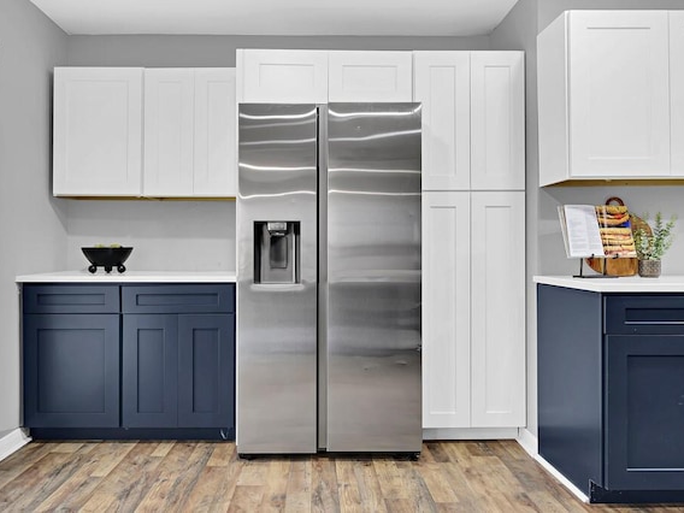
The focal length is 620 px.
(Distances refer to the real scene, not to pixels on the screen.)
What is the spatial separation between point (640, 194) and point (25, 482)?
3.33 meters

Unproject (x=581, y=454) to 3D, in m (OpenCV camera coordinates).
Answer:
(1.04, 0.86, 2.71)

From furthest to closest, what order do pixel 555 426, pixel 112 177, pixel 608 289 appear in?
1. pixel 112 177
2. pixel 555 426
3. pixel 608 289

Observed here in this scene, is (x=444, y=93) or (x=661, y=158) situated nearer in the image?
(x=661, y=158)

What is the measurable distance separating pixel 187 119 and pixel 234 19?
2.24 feet

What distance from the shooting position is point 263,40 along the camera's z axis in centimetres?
409

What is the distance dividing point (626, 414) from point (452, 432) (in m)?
1.20

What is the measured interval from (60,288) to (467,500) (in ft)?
7.87

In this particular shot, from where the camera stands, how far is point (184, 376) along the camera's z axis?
343cm

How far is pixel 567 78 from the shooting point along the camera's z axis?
9.49ft

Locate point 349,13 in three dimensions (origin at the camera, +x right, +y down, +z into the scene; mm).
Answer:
(46, -1462, 3734)

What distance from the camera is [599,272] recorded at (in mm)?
3110

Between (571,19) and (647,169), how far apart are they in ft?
2.55

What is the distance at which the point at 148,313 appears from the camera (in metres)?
3.45

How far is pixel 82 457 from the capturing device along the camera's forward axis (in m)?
3.22

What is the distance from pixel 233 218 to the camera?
4.11m

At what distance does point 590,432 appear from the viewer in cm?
262

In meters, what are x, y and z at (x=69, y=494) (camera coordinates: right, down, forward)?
(-1.20, 1.05, 2.71)

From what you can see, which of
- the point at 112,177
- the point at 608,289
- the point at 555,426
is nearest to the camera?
the point at 608,289

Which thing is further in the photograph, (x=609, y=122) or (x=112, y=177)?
(x=112, y=177)

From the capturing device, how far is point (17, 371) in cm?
339

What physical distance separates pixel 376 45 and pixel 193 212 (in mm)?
1654
